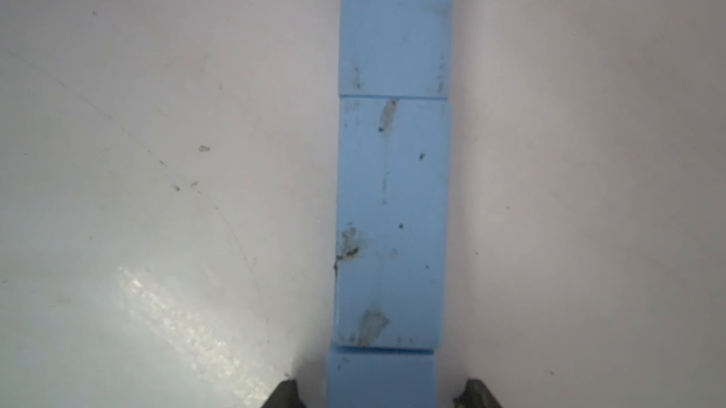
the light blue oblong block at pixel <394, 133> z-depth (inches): 3
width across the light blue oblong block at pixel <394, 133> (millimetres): 28
